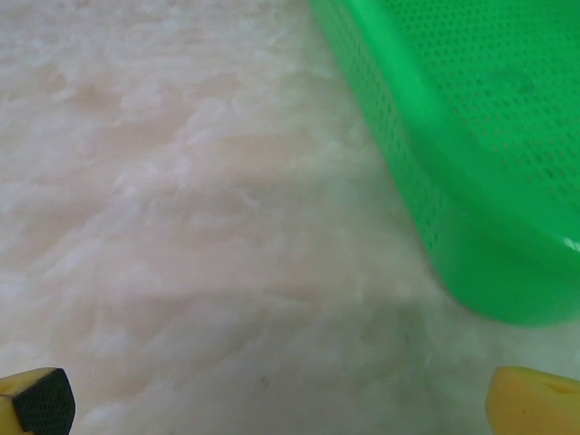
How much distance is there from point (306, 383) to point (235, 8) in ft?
1.006

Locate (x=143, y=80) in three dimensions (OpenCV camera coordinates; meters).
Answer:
(-0.101, -0.094, 0.290)

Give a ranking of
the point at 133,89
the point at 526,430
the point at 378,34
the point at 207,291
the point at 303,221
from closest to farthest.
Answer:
1. the point at 526,430
2. the point at 378,34
3. the point at 207,291
4. the point at 303,221
5. the point at 133,89

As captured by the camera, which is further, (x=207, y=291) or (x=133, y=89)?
(x=133, y=89)

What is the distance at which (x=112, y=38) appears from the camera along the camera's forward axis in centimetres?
32.6

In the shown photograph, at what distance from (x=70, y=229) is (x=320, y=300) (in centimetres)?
13.1

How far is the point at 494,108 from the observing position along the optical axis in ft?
0.862

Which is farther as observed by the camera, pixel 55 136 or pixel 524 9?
pixel 524 9

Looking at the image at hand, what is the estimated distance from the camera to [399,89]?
0.411 feet

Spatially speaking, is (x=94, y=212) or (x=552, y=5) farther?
(x=552, y=5)

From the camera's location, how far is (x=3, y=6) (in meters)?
0.360

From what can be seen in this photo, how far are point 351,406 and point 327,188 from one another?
0.110 m

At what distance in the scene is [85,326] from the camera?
17.9cm

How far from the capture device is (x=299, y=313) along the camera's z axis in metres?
0.182

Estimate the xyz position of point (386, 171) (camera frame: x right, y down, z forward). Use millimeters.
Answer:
(53, -25, 234)

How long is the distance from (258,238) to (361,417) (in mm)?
92

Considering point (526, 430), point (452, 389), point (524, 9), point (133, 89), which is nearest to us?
point (526, 430)

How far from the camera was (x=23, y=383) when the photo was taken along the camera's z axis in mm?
79

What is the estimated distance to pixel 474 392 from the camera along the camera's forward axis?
0.161 metres

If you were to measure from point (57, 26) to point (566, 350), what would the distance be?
1.318ft

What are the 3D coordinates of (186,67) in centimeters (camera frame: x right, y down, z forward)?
(-7.3, -10.6, 29.9)

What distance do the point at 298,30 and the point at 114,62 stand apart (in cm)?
13.9

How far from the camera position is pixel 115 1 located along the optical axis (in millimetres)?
362
